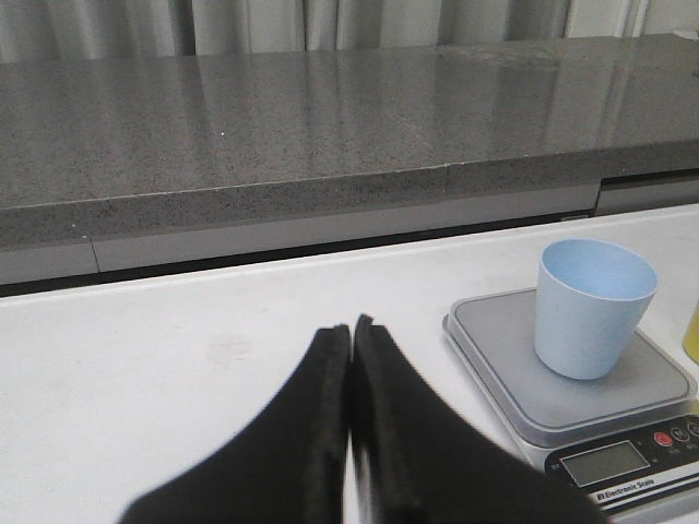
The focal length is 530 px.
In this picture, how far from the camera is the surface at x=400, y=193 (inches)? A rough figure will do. The camera is 23 inches from the surface at x=400, y=193.
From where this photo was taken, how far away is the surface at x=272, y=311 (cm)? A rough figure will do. Roughly 51 centimetres.
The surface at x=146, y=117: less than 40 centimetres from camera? no
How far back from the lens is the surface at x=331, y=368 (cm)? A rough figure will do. Approximately 10 centimetres.
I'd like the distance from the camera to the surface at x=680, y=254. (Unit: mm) I'd say 606 millimetres.
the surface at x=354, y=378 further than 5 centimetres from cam yes
